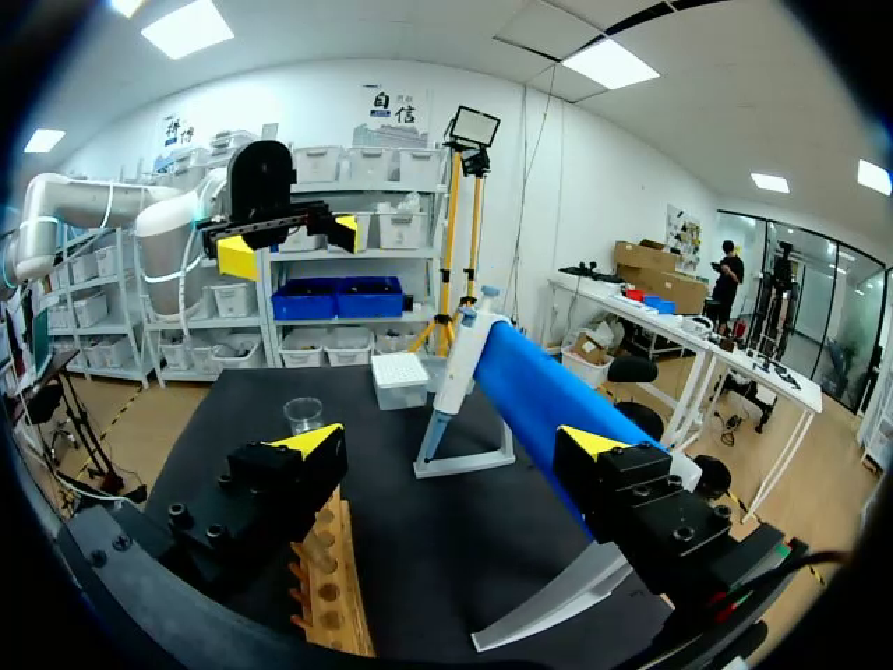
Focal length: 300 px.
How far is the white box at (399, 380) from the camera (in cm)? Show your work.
Real span ≈ 10.6 cm
Edge pixels: (375, 384), (427, 377)
Span in the image = √((427 - 375)² + (384 - 377)²) = 52 px
Depth = focal length × real span / span in the image = 300 × 10.6 / 52 = 61.2 cm
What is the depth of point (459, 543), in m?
0.300
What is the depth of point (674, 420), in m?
1.282
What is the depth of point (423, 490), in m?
0.387
